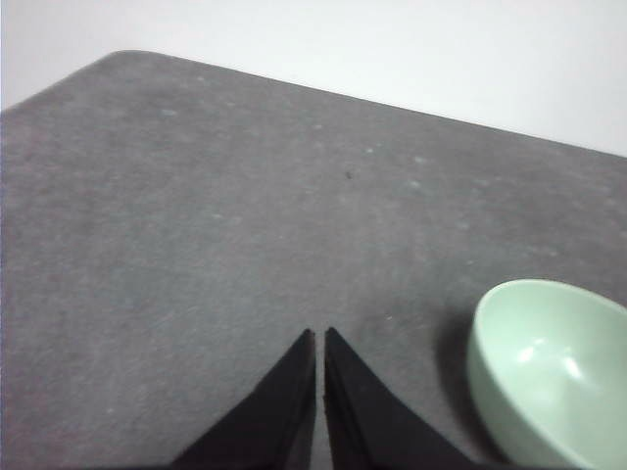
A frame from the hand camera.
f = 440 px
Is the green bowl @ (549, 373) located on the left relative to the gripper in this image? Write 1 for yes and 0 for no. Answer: 0
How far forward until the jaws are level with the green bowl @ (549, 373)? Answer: Roughly 13.7 cm ahead of the tips.
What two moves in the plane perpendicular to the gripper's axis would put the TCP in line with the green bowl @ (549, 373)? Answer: Go 14.8 cm to the right and 11.5 cm down.
